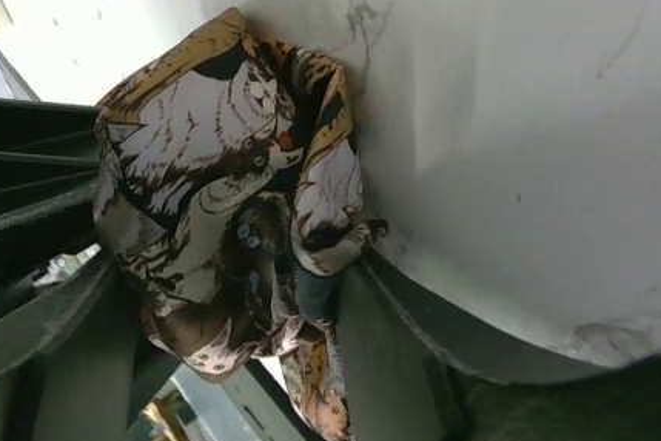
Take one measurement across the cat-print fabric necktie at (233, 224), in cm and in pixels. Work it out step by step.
True size ≈ 7.9 cm
Edges: (208, 379), (263, 39)
Size in the image = sqrt((263 - 208)^2 + (379 - 39)^2) = 344 px
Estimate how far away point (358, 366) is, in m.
0.108
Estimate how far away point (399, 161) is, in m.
0.121
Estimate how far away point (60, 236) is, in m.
0.129
